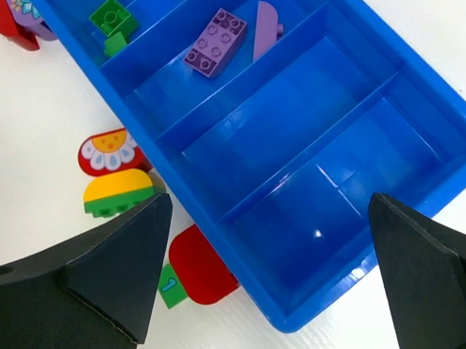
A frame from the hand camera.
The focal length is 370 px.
Select the object closer to the gripper's fingertips: the blue tray located at 274,150 or the purple brick located at 219,41.
=> the blue tray
The blue tray located at 274,150 is the goal: which vertical direction on screen gets the green brick located at 116,43 there?
=> down
fingertips to the left of the green brick located at 116,43? True or false?
=> false
Looking at this image, if the gripper moves 30 centimeters forward, will the fingertips travel beyond the green brick located at 116,43? True or false?
=> true
